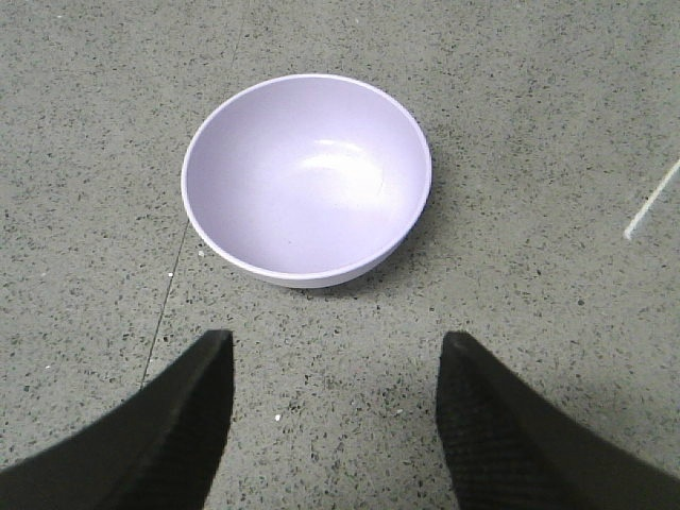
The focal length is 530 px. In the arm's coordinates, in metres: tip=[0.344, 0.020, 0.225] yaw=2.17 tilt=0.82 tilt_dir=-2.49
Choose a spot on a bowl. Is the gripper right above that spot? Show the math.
Bowl: at (308, 170)
Where the gripper would land: (350, 439)
Gap right in the picture ≈ -0.028 m
Gap up in the picture ≈ 0.162 m
Picture right, in the arm's axes = (cos(yaw), sin(yaw)) = (cos(2.17), sin(2.17)) = (-0.564, 0.826)
Picture up, in the arm's axes = (-sin(yaw), cos(yaw)) = (-0.826, -0.564)
Move = gap right × picture right + gap up × picture up = -0.028 × (-0.564, 0.826) + 0.162 × (-0.826, -0.564) = (-0.118, -0.114) m
Goal = tip + move = (0.344, 0.020) + (-0.118, -0.114) = (0.226, -0.094) m
Distance to move = √((-0.118)² + (-0.114)²) = 0.164 m
Lined up (within 0.02 m)? 0.164 ≥ 0.02, so no
